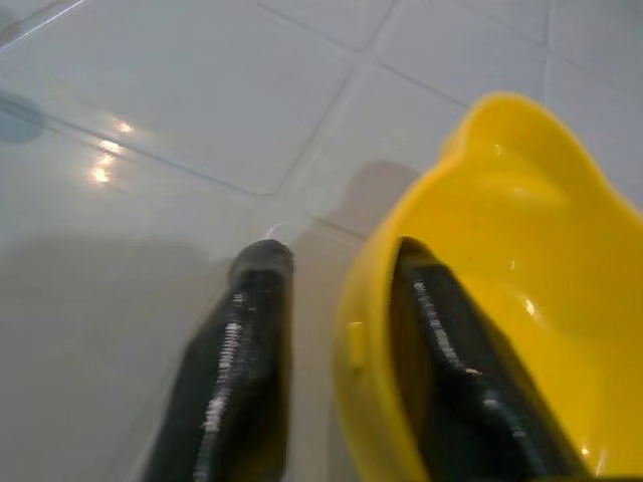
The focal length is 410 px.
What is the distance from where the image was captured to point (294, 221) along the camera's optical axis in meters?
0.133

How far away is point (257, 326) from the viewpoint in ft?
0.214

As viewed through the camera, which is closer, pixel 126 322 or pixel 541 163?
pixel 126 322

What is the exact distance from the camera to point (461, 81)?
20.1 centimetres

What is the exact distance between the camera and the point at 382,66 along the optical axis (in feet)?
0.613

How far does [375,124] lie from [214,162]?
0.070m

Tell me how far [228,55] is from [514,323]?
5.78 inches

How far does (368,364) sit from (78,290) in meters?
0.076

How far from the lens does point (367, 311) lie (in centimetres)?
7.6

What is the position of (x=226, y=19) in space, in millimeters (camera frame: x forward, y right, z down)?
(165, -38, -89)

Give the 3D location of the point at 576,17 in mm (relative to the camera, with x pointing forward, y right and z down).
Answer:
(289, 185, -157)

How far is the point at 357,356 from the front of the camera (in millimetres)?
75

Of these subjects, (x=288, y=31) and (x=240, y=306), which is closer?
(x=240, y=306)

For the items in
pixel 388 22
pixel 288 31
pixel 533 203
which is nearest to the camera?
pixel 533 203

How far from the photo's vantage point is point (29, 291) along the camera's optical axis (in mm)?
98

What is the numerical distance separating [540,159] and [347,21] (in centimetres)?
11.1

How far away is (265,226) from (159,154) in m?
0.041

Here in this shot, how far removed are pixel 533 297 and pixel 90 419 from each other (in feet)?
0.466

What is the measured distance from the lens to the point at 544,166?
0.147m

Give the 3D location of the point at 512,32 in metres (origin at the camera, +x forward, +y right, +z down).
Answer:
(0.247, 0.119, -0.125)

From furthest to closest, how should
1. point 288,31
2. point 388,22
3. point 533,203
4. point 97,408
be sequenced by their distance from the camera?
1. point 388,22
2. point 288,31
3. point 533,203
4. point 97,408

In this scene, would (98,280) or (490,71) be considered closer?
(98,280)

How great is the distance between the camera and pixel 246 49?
6.37 inches
